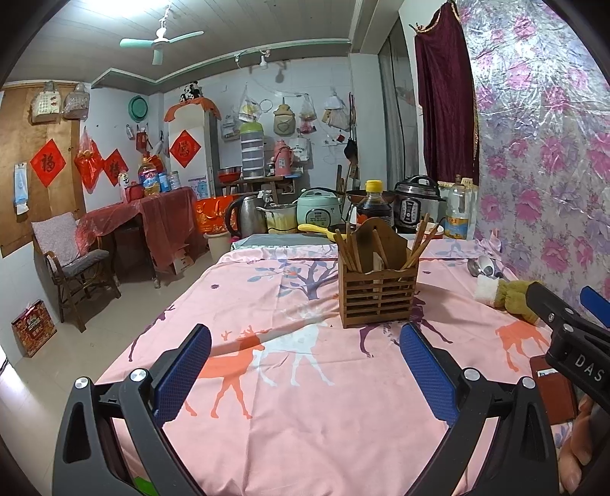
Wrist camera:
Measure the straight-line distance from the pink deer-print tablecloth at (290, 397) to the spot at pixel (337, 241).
243 mm
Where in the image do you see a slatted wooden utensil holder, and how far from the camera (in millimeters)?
(378, 294), 417 mm
